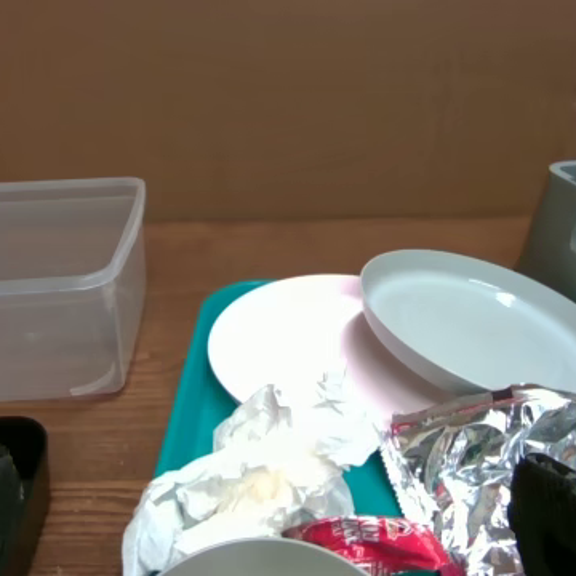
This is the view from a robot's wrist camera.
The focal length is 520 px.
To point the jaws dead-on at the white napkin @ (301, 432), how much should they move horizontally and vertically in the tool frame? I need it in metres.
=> 0.017 metres right, 0.098 metres down.
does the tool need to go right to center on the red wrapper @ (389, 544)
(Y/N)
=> Y.
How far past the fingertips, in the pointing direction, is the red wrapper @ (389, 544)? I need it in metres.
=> ~0.091 metres.
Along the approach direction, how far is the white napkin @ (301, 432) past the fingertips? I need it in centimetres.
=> ~12.1 centimetres.
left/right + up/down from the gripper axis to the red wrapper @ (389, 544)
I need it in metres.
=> 0.057 metres right, 0.137 metres down.
